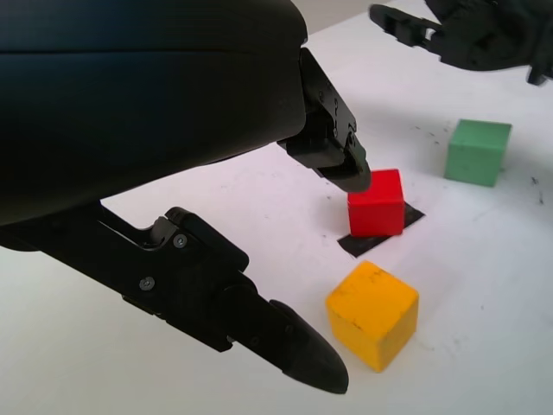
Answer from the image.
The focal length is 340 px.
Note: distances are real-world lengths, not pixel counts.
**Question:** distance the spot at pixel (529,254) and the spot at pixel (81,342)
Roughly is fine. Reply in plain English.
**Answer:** It comes to 40 centimeters.

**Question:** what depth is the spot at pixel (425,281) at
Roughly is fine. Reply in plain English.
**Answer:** 28 centimeters from the camera.

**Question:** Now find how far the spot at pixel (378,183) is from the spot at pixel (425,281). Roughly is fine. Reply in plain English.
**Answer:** About 9 centimeters, straight-line.

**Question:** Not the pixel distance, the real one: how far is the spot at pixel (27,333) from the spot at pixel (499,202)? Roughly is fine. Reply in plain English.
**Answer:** 47 centimeters

